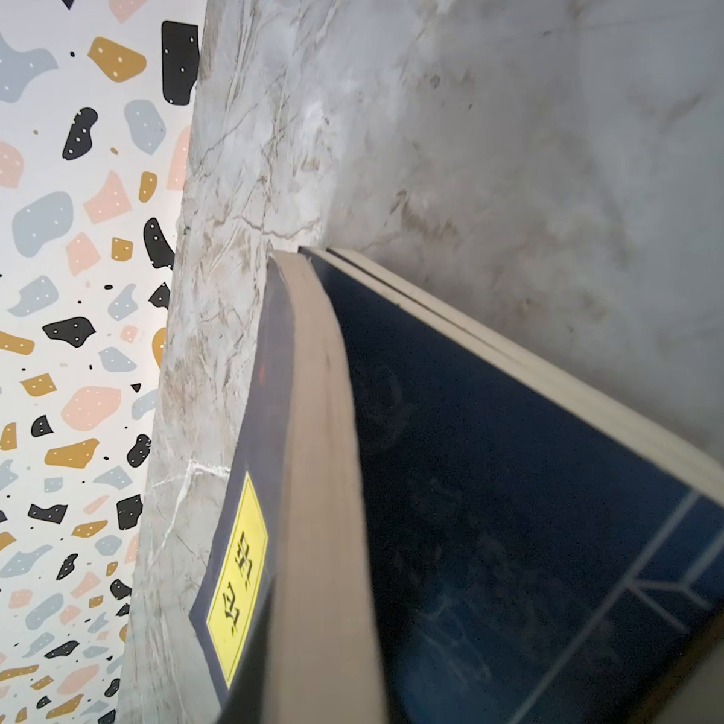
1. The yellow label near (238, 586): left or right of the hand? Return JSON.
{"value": "left"}
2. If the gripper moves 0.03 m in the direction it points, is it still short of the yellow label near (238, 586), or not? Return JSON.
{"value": true}
